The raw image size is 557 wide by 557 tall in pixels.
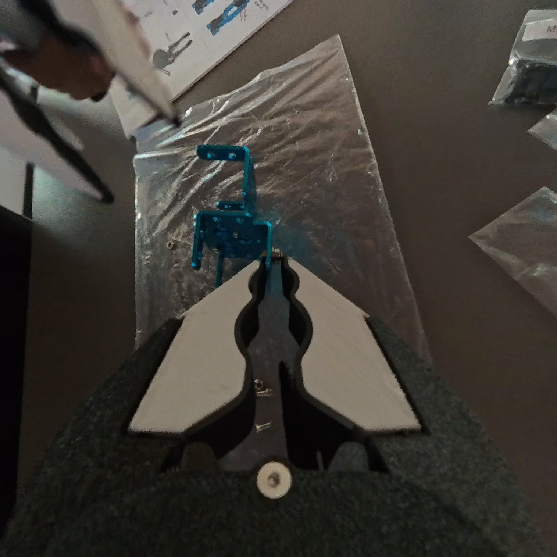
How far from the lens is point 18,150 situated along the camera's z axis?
0.126 metres

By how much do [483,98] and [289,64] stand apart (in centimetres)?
13.1

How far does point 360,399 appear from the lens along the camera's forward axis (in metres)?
0.068

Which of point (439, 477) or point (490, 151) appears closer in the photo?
point (439, 477)

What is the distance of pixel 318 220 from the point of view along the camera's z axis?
0.578 feet

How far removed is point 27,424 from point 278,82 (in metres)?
0.312

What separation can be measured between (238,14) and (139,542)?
0.339 meters

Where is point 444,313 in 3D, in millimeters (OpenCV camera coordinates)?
(78, 16, 138)

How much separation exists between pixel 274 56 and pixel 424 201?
167mm

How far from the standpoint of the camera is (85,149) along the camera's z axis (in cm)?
28.9

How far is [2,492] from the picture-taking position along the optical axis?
7.63 inches

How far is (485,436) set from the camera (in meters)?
0.061

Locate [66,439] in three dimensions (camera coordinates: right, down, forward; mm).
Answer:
(-44, 34, 60)

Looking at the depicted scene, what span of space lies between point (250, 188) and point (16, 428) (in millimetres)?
247

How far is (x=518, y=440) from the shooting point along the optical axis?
4.52 inches

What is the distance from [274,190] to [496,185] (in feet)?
0.391

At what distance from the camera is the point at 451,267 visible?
0.143 meters

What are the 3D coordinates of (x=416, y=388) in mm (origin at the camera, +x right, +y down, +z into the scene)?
(34, 27, 71)

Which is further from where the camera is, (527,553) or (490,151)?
(490,151)

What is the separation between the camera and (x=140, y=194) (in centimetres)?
24.1

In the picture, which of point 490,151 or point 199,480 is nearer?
point 199,480
